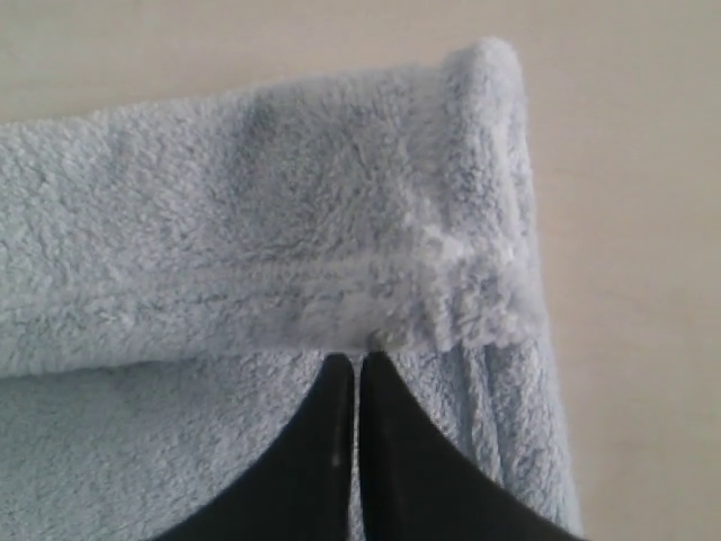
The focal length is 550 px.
Query: At which pixel can you see the towel, and how far away, in millimeters? Format: JSON
Result: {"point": [227, 203], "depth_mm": 143}
Query: Estimate how far from the lens the point at (x=79, y=420) is. Give it in millimeters. Format: JSON
Result: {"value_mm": 153}
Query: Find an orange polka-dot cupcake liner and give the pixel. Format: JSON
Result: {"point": null}
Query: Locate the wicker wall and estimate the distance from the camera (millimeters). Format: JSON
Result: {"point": null, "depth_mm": null}
